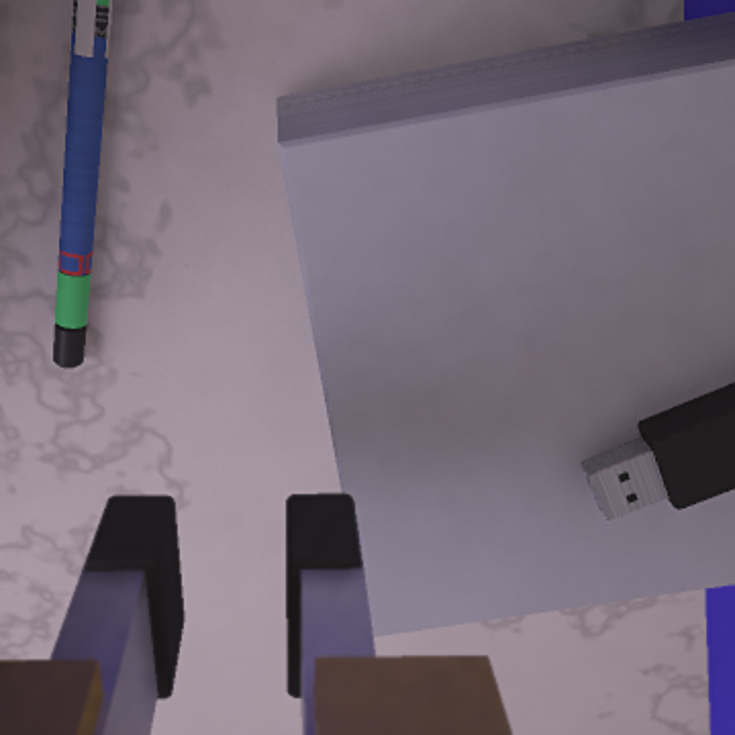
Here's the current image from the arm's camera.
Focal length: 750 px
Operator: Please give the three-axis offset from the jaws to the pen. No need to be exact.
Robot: The move is 32 mm left, 60 mm up and 64 mm forward.
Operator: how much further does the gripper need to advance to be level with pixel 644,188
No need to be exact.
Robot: Around 24 mm forward.
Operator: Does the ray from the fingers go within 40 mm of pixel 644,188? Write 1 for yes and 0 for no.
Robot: 0
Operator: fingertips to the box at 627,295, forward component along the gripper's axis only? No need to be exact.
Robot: Roughly 25 mm ahead of the tips.
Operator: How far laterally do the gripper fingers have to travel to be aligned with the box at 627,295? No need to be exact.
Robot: About 65 mm right.
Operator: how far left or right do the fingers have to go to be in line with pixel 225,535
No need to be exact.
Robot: Estimate: 9 mm left.
